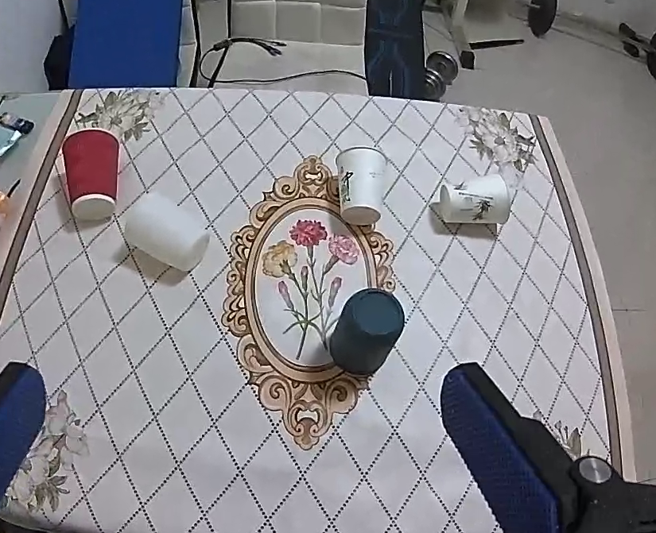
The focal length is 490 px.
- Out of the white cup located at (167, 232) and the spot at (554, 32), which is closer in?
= white cup located at (167, 232)
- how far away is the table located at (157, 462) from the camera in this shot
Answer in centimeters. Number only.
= 48.9
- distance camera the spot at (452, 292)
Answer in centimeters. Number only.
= 63.7
